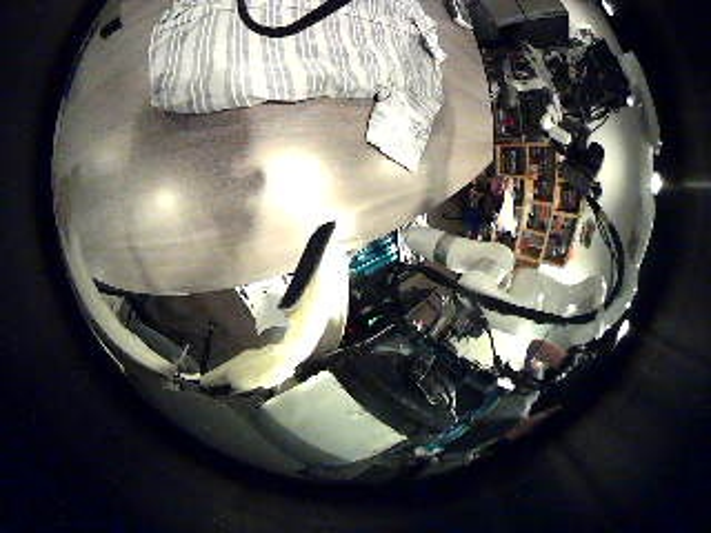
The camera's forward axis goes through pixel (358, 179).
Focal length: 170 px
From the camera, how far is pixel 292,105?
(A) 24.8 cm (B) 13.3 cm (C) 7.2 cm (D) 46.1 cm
(A) 24.8 cm
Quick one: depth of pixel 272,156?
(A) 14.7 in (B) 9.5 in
(B) 9.5 in
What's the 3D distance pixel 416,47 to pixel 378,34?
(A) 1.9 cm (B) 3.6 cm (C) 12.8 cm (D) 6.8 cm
(C) 12.8 cm
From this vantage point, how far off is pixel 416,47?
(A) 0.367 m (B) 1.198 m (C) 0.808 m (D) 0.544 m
(A) 0.367 m
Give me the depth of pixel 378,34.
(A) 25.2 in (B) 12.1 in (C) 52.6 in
(B) 12.1 in
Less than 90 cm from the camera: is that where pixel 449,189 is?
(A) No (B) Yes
(B) Yes
